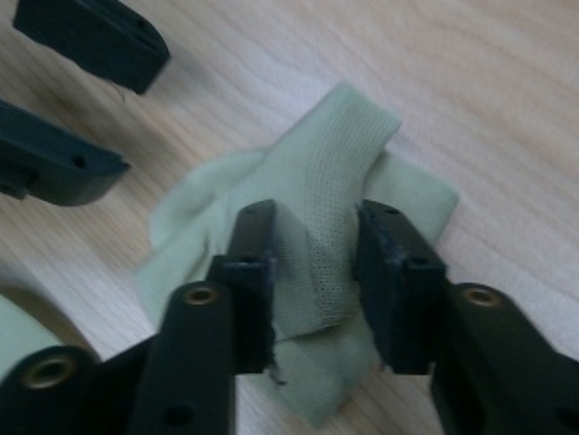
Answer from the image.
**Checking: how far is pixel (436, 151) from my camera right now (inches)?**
approx. 5.3 inches

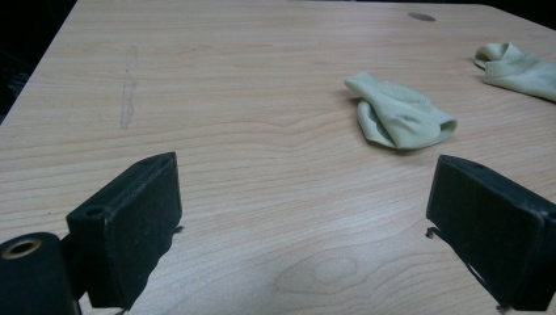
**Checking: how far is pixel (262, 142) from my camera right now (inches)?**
approx. 8.3 inches

